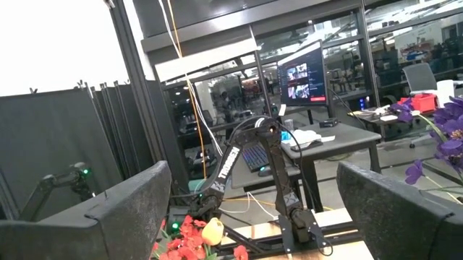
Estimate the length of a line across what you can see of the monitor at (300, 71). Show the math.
Actual size ≈ 30.6 cm
Opposite edges: (298, 51), (305, 105)
Size in the image = √((305 - 298)² + (105 - 51)²) = 54 px
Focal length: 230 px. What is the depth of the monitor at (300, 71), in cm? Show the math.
Depth = focal length · actual size / size in the image = 230 · 30.6 / 54 = 130.3 cm
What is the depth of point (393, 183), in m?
0.08
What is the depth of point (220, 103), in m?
3.56
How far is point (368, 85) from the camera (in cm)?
350.3
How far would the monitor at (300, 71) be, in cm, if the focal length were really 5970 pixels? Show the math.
Depth = focal length · actual size / size in the image = 5970 · 30.6 / 54 = 3383.0 cm
